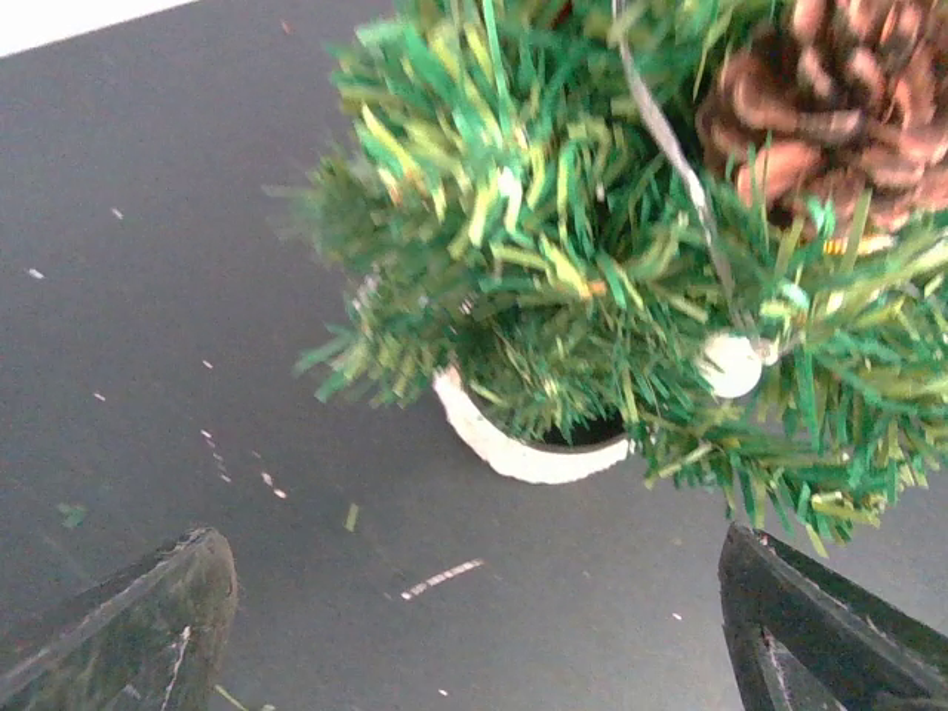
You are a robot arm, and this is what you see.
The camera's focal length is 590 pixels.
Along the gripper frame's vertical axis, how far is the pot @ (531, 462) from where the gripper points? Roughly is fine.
Move 9 centimeters down.
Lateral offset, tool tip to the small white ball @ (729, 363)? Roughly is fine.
Estimate: 6 centimeters right.
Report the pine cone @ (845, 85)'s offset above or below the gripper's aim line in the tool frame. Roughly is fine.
The gripper should go 7 centimeters up.
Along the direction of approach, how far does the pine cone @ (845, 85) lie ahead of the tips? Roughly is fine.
Still 2 centimeters.
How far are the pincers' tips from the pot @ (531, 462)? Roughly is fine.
I'd put it at 18 centimeters.
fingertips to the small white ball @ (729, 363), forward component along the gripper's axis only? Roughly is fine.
About 5 centimeters, forward only.
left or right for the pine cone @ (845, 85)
Right!
